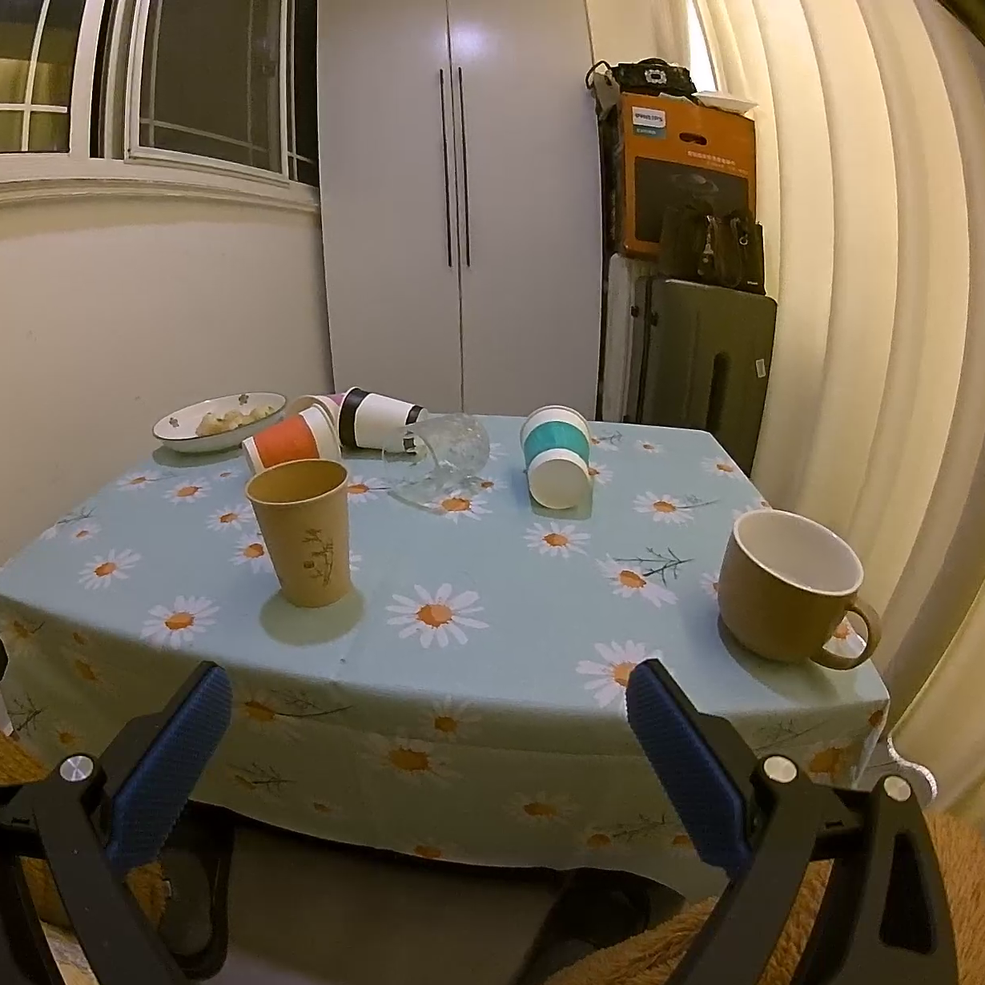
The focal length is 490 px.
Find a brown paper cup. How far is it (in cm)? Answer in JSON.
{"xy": [309, 558], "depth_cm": 31.7}
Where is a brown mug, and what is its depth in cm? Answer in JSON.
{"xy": [785, 616], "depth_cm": 23.2}
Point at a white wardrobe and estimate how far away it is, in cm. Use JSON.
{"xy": [460, 167], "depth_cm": 137.6}
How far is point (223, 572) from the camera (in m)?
0.383
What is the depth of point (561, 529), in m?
0.420
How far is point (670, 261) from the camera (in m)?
1.063
